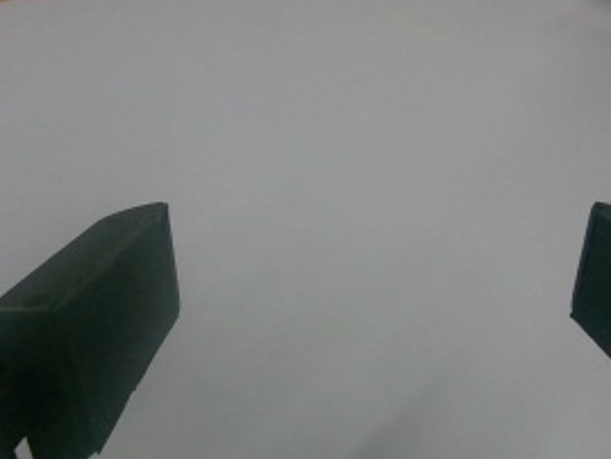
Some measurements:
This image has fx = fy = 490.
<question>Tell me the distance from the camera to the point at (421, 241). Answer in cm.</question>
<answer>21.1 cm</answer>
<question>Give the range difference of the point at (487, 264) relative to the point at (98, 269). Answer in cm.</question>
<answer>12.8 cm</answer>
<question>does the point at (605, 428) exceed 26 cm in distance from the camera
Return a boolean.</question>
<answer>false</answer>
